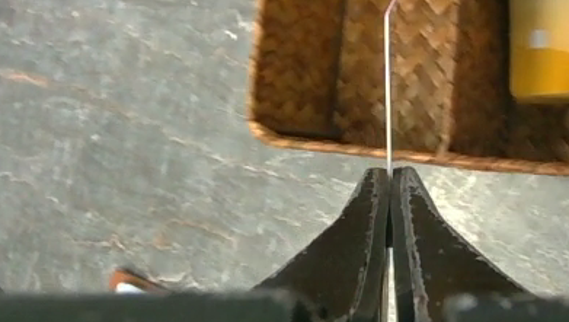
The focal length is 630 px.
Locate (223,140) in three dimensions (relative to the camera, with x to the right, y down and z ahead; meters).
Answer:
(-0.039, -0.014, 0.433)

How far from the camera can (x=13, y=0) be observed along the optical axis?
23.38 inches

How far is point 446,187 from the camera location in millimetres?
334

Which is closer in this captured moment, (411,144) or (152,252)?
(411,144)

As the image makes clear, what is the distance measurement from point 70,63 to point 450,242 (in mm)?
494

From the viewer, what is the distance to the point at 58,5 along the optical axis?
553 millimetres

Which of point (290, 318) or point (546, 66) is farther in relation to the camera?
point (546, 66)

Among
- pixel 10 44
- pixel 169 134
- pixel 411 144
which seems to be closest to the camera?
pixel 411 144

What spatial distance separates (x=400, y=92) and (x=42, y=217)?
0.333m

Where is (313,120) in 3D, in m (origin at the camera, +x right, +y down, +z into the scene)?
(0.018, -0.023, 0.359)

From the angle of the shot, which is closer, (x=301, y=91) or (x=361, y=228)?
(x=361, y=228)

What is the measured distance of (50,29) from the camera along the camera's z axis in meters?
0.558

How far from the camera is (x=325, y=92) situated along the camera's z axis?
14.45 inches

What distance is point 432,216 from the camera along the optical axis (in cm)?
10.7

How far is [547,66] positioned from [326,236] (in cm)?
21.1

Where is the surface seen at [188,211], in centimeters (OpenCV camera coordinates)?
(-6.2, 3.4, 45.0)

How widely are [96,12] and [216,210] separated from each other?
0.663ft

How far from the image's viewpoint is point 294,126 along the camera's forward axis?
34.6cm

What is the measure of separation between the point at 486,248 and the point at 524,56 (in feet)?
0.337

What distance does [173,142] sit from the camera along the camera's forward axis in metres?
0.462

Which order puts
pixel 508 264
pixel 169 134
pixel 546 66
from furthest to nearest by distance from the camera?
1. pixel 169 134
2. pixel 508 264
3. pixel 546 66

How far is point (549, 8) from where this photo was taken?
271mm

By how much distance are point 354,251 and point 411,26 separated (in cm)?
27.5
